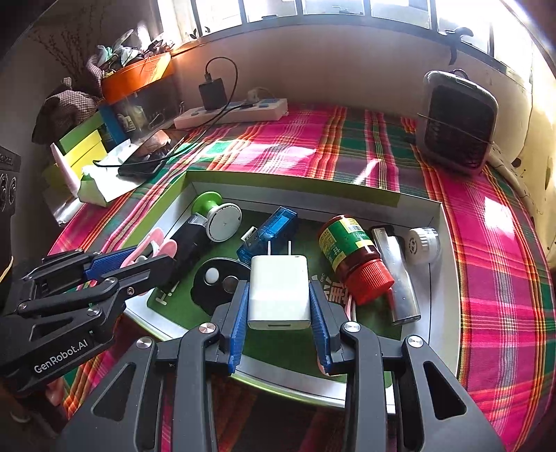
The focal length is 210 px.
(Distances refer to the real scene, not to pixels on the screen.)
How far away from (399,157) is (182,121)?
438mm

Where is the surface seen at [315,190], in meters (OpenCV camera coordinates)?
(0.032, -0.035, 0.171)

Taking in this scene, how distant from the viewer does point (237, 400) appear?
0.101 meters

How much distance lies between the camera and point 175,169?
0.939 feet

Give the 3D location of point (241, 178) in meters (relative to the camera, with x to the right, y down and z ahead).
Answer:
(-0.032, -0.050, 0.190)

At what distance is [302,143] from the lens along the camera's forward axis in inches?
11.18

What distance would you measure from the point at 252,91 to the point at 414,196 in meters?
0.385

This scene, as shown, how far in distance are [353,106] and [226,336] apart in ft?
1.573

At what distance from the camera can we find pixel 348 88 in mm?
359

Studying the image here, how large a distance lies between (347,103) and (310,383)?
0.486m

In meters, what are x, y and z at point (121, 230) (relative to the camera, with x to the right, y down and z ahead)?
(-0.194, -0.004, 0.217)

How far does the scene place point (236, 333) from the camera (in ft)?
0.254

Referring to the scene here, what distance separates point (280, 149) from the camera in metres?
0.273

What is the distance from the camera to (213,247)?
0.177 metres

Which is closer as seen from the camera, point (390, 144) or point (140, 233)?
point (140, 233)

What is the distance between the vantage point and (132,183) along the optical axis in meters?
0.266

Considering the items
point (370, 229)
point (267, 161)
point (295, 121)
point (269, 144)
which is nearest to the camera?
point (370, 229)

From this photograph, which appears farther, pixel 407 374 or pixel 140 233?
pixel 140 233

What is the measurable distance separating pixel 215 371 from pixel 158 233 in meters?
0.110

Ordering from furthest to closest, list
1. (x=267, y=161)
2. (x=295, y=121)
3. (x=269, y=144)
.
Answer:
1. (x=295, y=121)
2. (x=269, y=144)
3. (x=267, y=161)

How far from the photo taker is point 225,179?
0.647 feet

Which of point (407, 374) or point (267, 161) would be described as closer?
point (407, 374)

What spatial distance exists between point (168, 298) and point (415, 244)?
0.193 m
